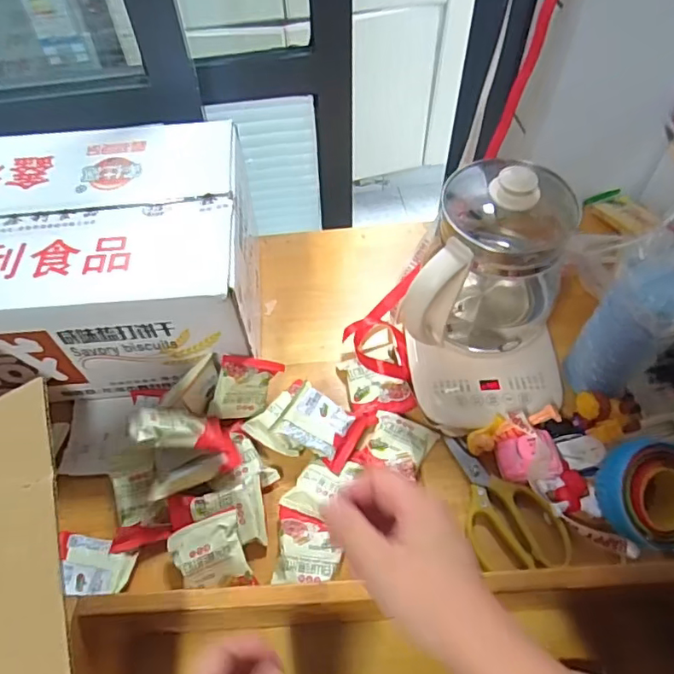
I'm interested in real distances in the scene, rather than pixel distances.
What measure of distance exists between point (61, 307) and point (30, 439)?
0.167m

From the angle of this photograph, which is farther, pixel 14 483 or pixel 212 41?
pixel 212 41

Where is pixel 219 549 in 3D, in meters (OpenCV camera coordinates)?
(-0.109, 0.197, 0.512)

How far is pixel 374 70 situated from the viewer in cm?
154.3

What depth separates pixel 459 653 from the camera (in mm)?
267

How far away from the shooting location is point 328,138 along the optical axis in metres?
0.776

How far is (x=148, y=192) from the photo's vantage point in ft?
1.899

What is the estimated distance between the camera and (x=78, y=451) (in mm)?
617

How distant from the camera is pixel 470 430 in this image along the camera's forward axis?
594 millimetres

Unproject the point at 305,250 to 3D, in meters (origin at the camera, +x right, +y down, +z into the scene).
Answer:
(-0.045, -0.121, 0.771)

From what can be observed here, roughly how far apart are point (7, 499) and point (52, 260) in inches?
10.06

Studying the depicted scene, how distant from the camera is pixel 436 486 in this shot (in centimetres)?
57.8

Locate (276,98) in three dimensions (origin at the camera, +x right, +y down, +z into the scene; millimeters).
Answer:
(-79, -315, 730)

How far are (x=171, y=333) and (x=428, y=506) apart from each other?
331mm

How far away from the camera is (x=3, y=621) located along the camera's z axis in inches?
12.37

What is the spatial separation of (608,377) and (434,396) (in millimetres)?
182

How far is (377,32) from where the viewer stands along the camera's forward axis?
4.808 feet

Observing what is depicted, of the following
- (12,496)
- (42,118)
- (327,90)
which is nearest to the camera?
(12,496)

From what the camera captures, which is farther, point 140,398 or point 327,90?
point 327,90

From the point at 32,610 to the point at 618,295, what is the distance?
1.733 feet

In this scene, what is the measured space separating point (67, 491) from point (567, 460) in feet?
1.741

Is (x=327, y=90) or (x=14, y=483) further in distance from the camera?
(x=327, y=90)

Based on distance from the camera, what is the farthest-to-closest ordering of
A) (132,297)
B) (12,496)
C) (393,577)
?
(132,297) > (12,496) > (393,577)
